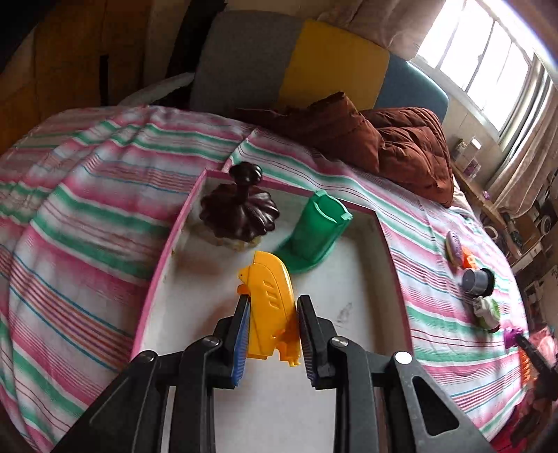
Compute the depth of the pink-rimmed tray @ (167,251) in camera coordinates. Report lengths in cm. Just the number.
13.7
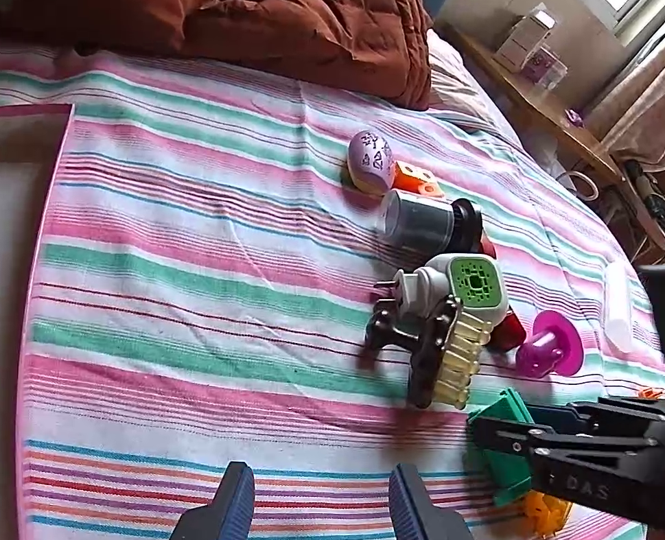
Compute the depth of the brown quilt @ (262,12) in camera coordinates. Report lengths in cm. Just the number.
36.3
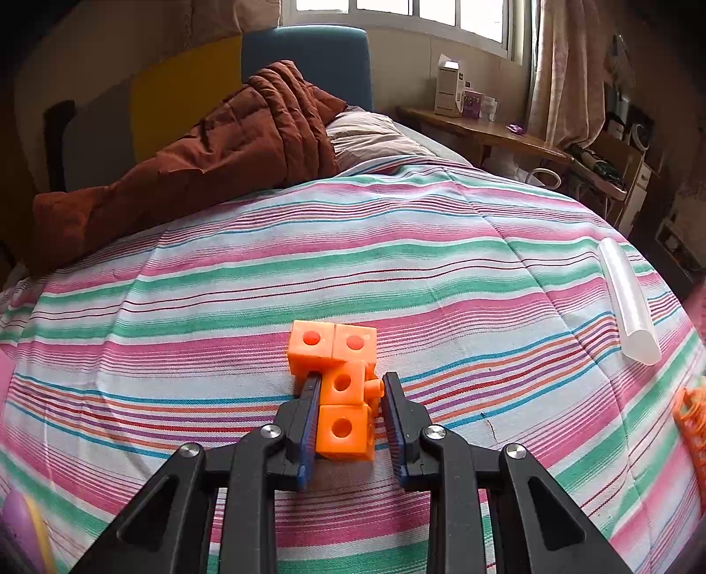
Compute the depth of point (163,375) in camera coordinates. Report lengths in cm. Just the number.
12.7
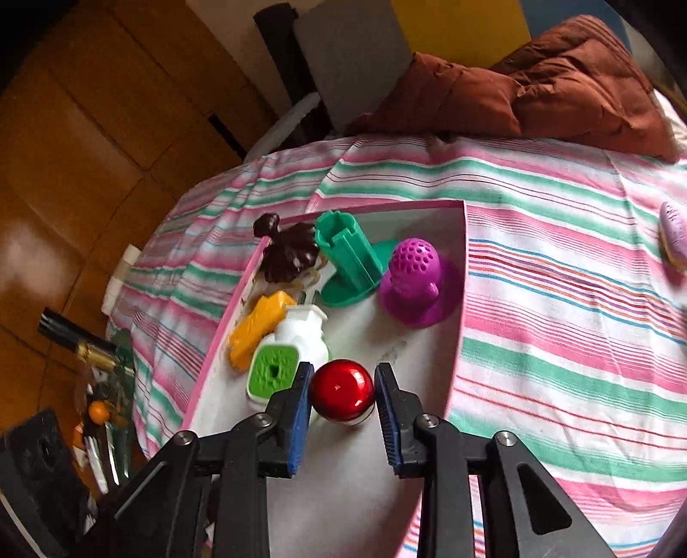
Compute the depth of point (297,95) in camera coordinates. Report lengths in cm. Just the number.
83.6
